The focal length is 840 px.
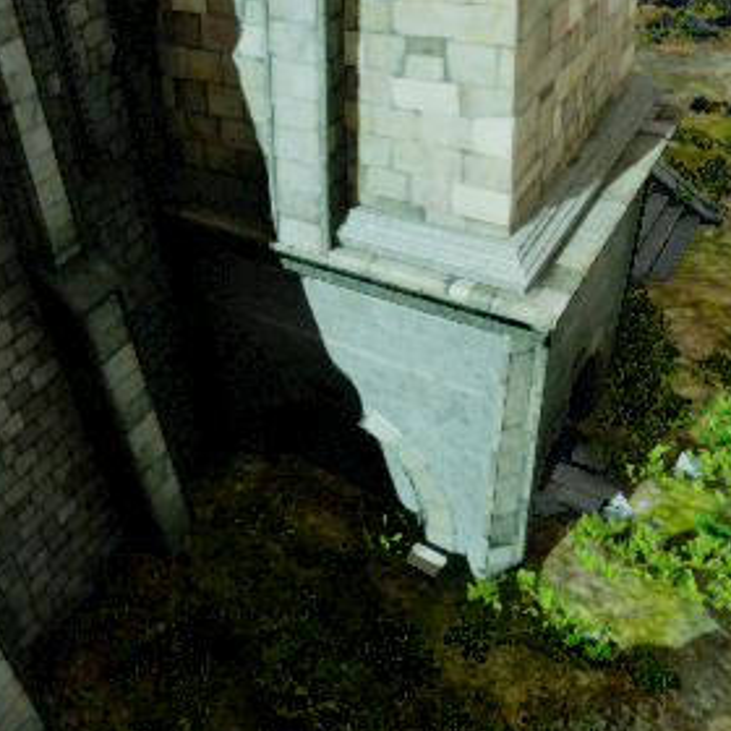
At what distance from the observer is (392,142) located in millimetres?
9024

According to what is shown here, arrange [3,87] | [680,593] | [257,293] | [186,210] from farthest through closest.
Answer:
[680,593]
[257,293]
[186,210]
[3,87]

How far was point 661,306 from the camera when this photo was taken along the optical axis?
16608mm

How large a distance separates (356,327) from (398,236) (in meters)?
1.67

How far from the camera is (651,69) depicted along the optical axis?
2508cm

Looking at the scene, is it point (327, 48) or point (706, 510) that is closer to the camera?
point (327, 48)

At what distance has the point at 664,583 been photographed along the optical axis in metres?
12.5

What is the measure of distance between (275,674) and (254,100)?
7.18m

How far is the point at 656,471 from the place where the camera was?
14113 millimetres

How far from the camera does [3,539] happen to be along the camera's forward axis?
32.9 ft

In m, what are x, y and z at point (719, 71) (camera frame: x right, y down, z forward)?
(9.37, -8.22, 24.75)

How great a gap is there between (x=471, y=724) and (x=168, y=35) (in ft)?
29.5

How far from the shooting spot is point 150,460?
36.2 feet

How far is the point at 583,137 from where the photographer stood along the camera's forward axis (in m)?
10.5

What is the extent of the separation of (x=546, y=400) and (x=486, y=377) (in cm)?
137

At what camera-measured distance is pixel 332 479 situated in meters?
13.5

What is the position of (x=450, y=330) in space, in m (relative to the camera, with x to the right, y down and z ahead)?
(0.87, -0.45, 10.00)

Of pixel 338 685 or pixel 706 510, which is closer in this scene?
pixel 338 685

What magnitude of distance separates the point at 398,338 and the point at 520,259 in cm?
205

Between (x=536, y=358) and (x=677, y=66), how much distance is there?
18811mm

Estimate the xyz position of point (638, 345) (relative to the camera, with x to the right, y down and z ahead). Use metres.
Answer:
(4.28, -0.43, 15.03)

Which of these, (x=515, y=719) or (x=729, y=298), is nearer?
(x=515, y=719)

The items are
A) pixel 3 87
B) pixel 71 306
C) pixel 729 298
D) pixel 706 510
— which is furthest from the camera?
pixel 729 298
